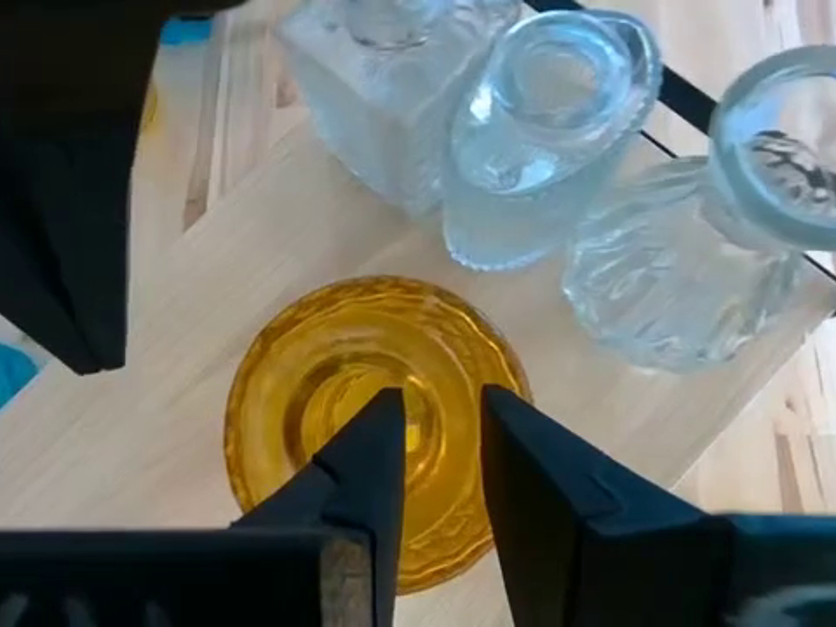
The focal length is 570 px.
Q1. Sideways and up-down adjustment to point the claw at the yellow vase at 324,370 in cm?
A1. left by 2.4 / up by 0.1

Q2. Please tell me the depth of the yellow vase at 324,370 as seen from the camera. Give it in cm. Just the number.
A2. 12.2

